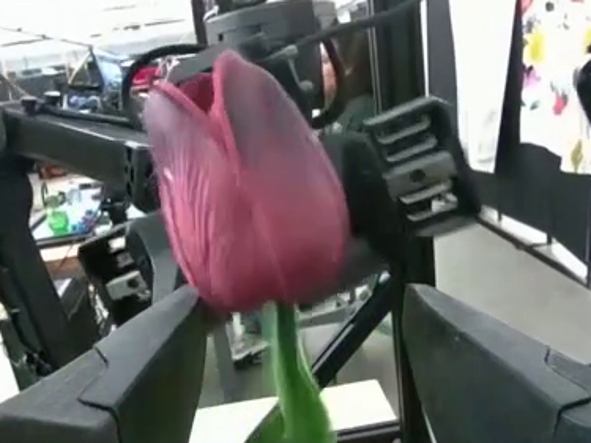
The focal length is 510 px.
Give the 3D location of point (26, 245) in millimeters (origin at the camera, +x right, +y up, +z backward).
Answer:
(-258, -23, -471)

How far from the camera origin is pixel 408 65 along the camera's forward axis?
0.426m

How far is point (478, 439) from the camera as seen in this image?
77 millimetres

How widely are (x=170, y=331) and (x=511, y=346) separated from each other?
0.169 feet

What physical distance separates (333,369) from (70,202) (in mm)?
1586

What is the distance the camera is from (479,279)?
2950 millimetres

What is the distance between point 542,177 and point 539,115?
35.3 centimetres

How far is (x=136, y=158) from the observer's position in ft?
1.119

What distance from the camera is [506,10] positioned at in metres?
3.044

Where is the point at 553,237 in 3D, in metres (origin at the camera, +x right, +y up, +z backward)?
(1.482, -0.091, -3.018)

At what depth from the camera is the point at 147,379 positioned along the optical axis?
0.067 meters

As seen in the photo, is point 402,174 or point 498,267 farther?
point 498,267

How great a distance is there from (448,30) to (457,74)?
0.330 m

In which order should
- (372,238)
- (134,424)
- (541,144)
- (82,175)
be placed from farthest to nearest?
(541,144), (82,175), (372,238), (134,424)

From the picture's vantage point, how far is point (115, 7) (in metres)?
4.854

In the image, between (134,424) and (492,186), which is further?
(492,186)

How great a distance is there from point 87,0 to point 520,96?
13.075 ft

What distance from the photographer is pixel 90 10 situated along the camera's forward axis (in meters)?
4.803

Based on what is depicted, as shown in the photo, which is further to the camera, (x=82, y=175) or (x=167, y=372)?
(x=82, y=175)

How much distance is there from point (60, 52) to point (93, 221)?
394.4 cm

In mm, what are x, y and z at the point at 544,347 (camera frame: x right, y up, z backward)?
(36, -19, -77)

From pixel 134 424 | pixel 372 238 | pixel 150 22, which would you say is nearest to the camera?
pixel 134 424

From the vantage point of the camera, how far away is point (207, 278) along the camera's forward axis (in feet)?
0.340
